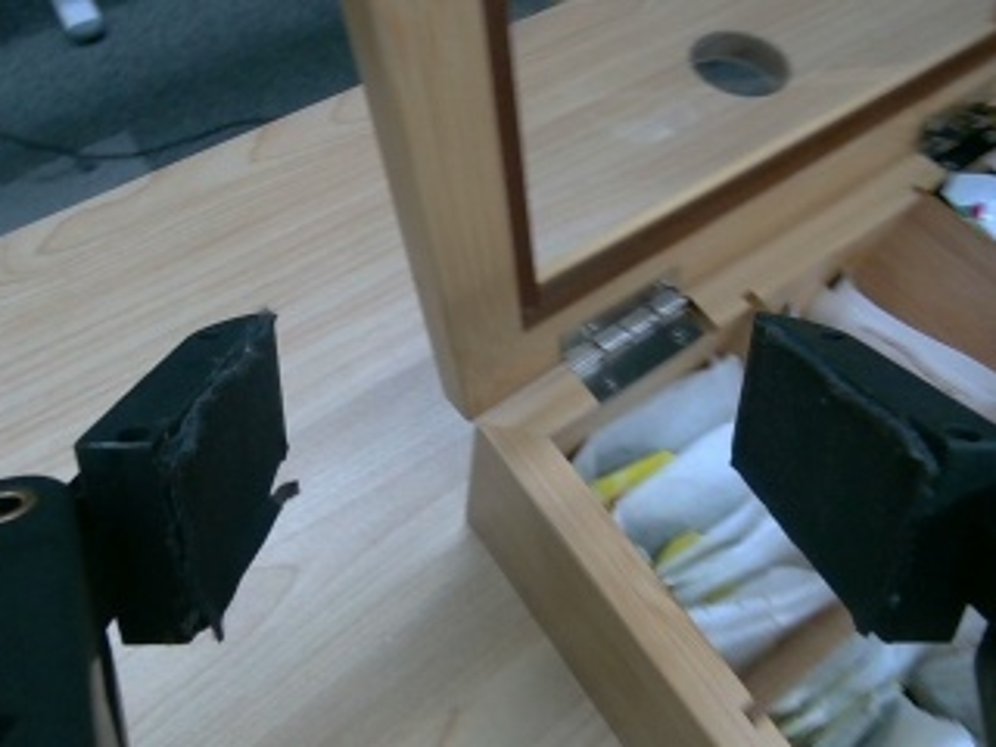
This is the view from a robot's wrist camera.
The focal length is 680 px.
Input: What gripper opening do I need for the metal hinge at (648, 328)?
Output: 0.7 inches
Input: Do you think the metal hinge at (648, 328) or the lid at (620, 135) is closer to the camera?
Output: The metal hinge
